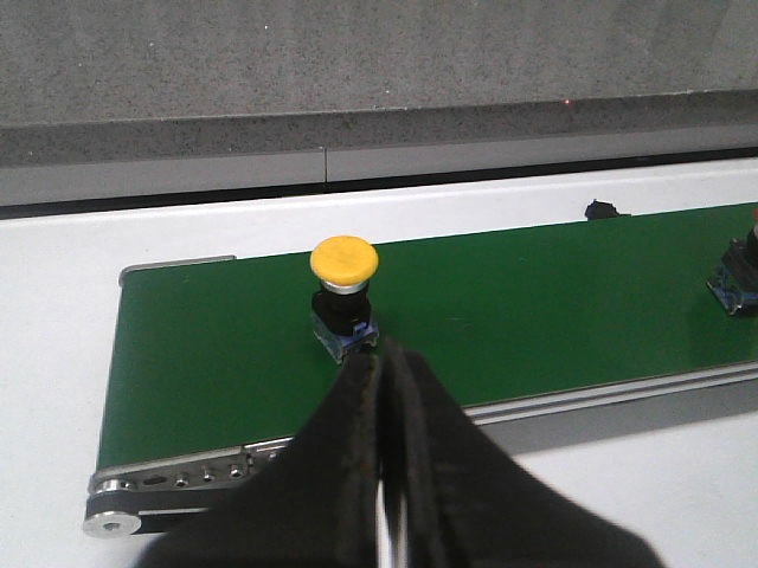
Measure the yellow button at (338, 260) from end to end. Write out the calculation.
Real size ≈ 3.6 cm
Edges: (310, 260), (378, 260)
Size in pixels = 378 - 310 = 68 px
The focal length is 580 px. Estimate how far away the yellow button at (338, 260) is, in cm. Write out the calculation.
Distance from the camera = focal length * real size / size in pixels = 580 * 3.6 / 68 = 30.7 cm
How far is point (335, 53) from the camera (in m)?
0.611
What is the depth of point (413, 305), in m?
0.398
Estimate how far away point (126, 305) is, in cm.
38.5
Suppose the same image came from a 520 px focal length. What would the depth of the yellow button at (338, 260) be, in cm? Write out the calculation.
Distance from the camera = focal length * real size / size in pixels = 520 * 3.6 / 68 = 27.5 cm
